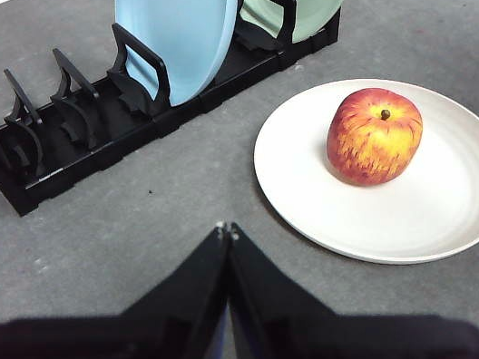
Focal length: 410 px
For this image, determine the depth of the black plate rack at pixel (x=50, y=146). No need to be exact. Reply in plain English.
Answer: Measured from the camera, the black plate rack at pixel (x=50, y=146) is 41 cm away.
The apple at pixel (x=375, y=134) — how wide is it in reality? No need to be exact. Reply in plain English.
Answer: The breadth of the apple at pixel (x=375, y=134) is about 6 cm.
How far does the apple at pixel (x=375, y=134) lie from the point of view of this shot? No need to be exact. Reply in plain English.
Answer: The apple at pixel (x=375, y=134) appears at a camera distance of 31 cm.
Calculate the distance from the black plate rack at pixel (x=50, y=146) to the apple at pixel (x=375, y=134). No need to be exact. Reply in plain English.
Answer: The black plate rack at pixel (x=50, y=146) and the apple at pixel (x=375, y=134) are 30 cm apart.
